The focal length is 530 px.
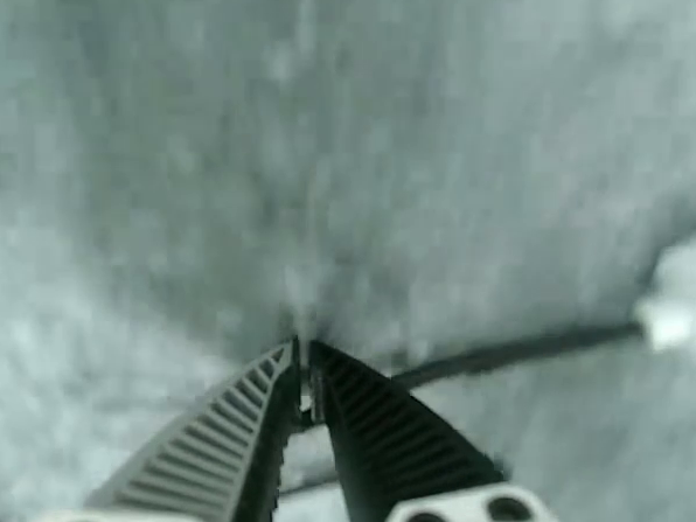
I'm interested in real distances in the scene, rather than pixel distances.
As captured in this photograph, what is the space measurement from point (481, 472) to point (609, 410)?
0.335 ft

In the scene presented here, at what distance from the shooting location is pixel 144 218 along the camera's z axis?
4.74 inches

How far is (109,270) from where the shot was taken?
0.424 feet

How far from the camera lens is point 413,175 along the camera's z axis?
0.379ft

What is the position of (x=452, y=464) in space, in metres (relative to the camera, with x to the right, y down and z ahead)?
(0.017, 0.034, 0.087)

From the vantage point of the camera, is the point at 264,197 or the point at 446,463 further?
the point at 264,197

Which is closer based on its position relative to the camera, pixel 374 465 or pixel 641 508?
pixel 374 465

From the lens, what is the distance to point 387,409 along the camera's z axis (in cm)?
10.2

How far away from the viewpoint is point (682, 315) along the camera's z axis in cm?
13.4

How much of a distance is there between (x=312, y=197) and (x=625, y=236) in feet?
0.250

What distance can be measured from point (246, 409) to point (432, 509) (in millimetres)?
44

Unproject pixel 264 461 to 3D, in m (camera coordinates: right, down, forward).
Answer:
(-0.015, 0.036, 0.094)

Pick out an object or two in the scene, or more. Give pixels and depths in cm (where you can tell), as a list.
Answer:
- white outlet socket (693, 311): 13.3 cm
- thin black cord (494, 356)

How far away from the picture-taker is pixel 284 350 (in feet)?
0.397

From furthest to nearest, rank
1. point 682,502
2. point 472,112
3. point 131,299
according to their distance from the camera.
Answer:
point 682,502
point 131,299
point 472,112

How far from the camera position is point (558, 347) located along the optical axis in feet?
0.483

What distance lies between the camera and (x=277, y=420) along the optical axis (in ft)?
0.341
